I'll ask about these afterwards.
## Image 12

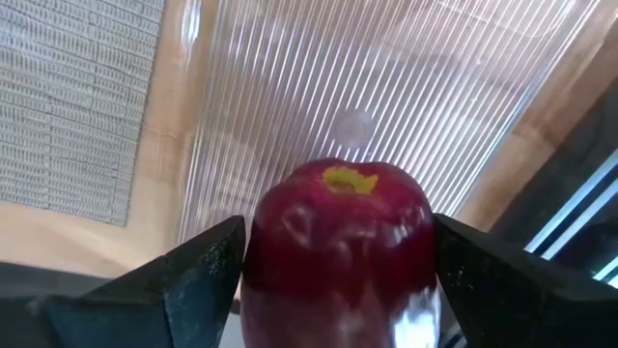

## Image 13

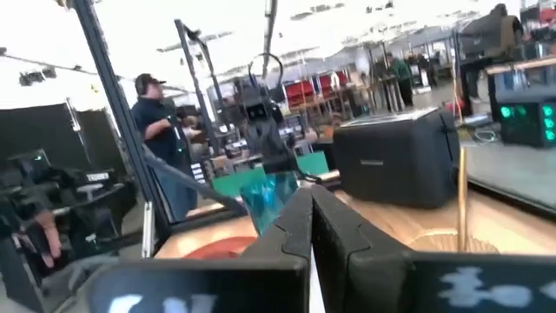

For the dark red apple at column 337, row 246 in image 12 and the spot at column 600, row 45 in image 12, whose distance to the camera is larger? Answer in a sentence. I think the spot at column 600, row 45 in image 12.
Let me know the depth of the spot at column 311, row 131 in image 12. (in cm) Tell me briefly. Roughly 12.8 cm.
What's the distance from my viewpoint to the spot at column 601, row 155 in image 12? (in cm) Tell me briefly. Depth: 13.6 cm.
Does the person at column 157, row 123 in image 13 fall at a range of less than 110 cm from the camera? no
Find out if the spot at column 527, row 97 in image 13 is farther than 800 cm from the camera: no
